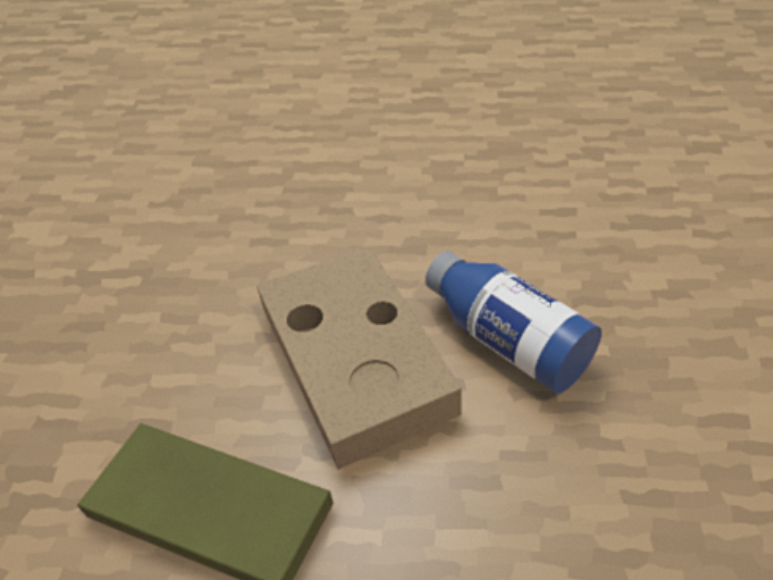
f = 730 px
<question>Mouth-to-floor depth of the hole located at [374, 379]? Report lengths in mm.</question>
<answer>3 mm</answer>
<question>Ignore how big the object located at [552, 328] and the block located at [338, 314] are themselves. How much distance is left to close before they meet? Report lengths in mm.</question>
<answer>21 mm</answer>
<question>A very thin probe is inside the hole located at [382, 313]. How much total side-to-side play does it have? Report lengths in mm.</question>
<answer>21 mm</answer>
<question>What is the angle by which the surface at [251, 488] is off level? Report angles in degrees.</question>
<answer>0 deg</answer>
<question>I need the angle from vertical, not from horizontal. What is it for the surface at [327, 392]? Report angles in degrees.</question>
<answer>90 deg</answer>
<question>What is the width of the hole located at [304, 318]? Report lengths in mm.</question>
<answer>24 mm</answer>
